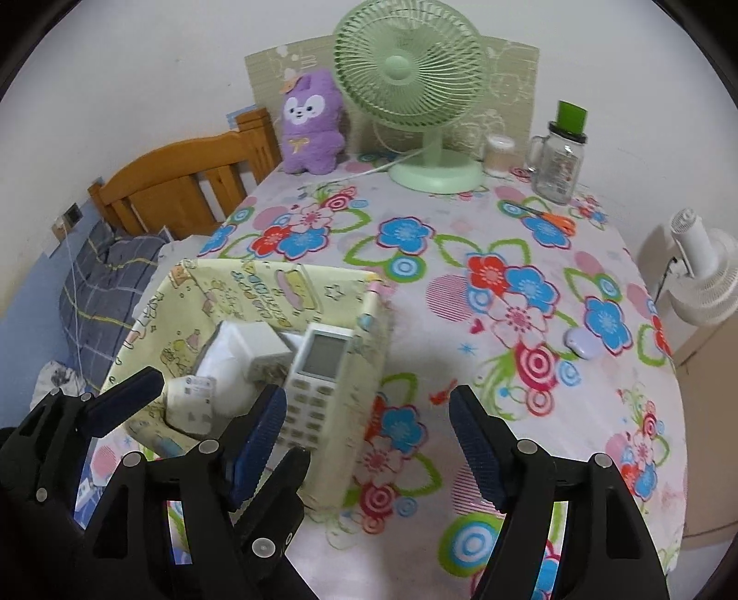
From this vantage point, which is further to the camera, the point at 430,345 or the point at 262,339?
the point at 430,345

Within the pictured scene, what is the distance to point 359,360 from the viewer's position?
153mm

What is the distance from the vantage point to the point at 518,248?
33.1cm

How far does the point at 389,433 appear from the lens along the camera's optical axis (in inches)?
8.51

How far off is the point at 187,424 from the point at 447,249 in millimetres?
334

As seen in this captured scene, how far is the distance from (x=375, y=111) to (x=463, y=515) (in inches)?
18.42

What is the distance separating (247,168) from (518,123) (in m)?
0.648

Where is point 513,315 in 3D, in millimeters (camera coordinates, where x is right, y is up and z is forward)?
(154, 2, 270)

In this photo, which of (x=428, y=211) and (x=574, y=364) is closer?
(x=574, y=364)

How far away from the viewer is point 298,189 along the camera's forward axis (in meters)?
0.473

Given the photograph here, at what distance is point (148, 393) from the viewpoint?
11.6 cm

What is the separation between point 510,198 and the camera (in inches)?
15.89

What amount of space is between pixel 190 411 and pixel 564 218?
1.810ft

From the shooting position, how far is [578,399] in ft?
0.675

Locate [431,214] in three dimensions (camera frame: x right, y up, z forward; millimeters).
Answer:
(93, 147, 385)

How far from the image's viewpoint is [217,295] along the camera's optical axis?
0.813ft

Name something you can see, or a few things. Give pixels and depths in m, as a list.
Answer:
- purple plush (311,124): 0.429 m
- white remote control (316,378): 0.199 m
- white power adapter (256,350): 0.207 m
- small lilac case (583,343): 0.230 m
- yellow patterned fabric bin (193,295): 0.241 m
- green desk fan (410,78): 0.252 m

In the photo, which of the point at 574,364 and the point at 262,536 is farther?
the point at 574,364
